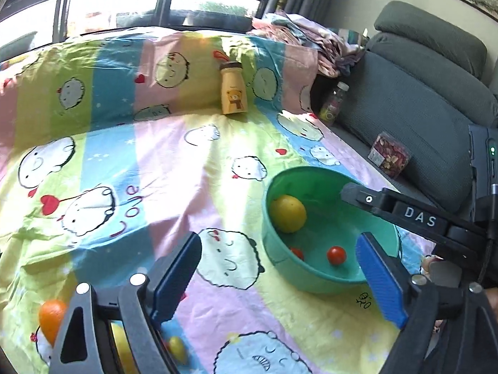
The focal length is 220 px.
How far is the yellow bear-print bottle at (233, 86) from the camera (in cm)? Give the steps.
Real size ≈ 6.5 cm
Edges: (220, 88), (246, 86)
Size in the image = √((246 − 220)² + (88 − 86)²) = 26 px
Distance = focal length × real size ÷ size in the image = 220 × 6.5 ÷ 26 = 55.0 cm
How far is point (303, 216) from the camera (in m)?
0.310
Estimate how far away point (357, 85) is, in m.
0.725
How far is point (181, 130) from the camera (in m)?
0.424
